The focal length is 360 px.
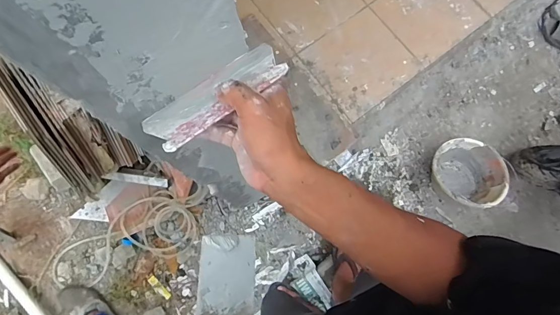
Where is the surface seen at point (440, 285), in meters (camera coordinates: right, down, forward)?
(0.164, 0.129, 0.366)

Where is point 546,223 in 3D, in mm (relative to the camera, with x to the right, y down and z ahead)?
(1139, 279, 1516)

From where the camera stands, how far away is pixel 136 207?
1.552 metres

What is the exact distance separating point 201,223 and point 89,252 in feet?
1.518

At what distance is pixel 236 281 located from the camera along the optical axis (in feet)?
2.049

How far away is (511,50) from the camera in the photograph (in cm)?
165.5

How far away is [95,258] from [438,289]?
59.41 inches

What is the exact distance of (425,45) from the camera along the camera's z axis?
1566mm

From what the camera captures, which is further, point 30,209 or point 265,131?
point 30,209

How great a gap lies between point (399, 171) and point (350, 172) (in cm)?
23.2

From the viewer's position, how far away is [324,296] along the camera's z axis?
141.8 cm

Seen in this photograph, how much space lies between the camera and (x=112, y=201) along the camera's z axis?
5.052ft

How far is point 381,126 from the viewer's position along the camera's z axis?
5.241 feet

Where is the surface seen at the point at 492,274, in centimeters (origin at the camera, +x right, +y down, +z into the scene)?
(19.9, 10.9, 33.6)

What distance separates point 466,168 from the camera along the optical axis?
155.4 cm

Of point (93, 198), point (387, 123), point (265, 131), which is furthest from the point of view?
point (387, 123)

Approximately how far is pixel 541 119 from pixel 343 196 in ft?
5.700

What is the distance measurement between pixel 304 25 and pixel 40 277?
59.79 inches

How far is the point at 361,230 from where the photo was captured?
0.346 m

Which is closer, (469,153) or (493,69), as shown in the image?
(469,153)

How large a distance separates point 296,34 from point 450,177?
950mm

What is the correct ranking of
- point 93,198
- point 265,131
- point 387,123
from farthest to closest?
point 387,123 → point 93,198 → point 265,131

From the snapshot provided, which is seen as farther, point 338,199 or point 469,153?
point 469,153
